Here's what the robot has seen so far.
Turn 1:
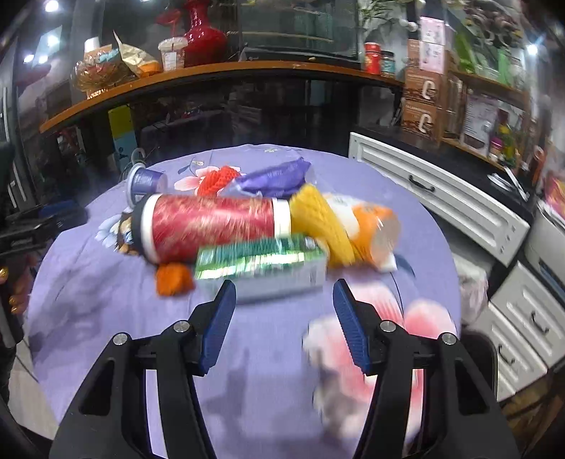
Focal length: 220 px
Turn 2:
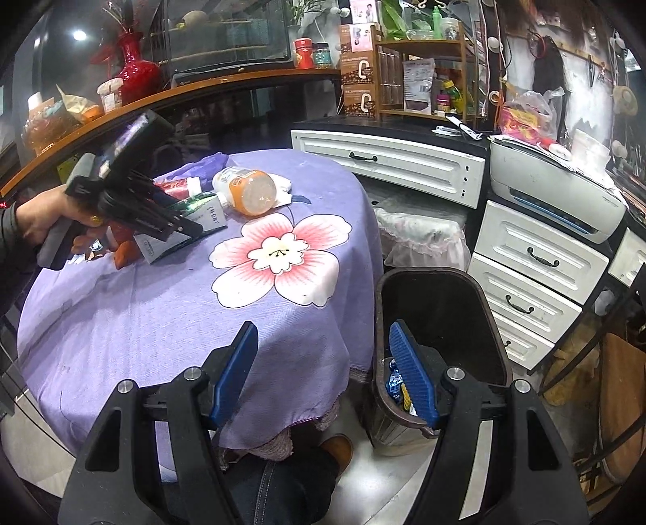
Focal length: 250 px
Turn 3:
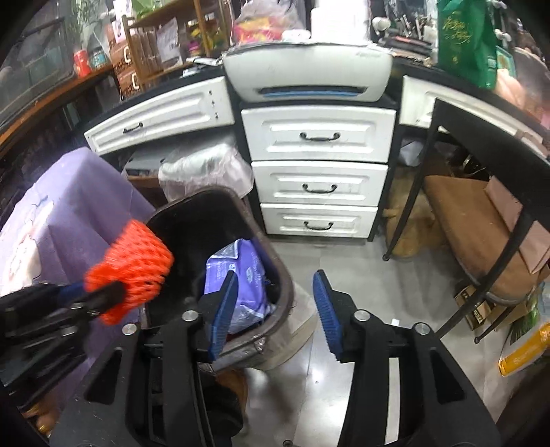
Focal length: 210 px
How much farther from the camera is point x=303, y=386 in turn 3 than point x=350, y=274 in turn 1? 301mm
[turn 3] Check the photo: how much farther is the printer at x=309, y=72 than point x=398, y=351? about 327mm
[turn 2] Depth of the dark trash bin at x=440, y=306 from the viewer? about 492mm
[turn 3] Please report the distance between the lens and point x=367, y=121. about 483mm
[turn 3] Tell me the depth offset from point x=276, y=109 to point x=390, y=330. about -436mm
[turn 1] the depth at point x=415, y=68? about 630mm
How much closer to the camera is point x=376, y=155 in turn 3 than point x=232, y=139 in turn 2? 909mm
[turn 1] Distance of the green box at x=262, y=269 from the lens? about 185mm
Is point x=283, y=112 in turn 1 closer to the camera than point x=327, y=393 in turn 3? no
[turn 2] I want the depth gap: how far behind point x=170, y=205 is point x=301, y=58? about 564mm
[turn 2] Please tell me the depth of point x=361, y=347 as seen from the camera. about 316mm
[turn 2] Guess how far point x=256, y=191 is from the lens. about 295mm
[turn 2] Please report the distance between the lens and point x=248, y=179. about 285mm
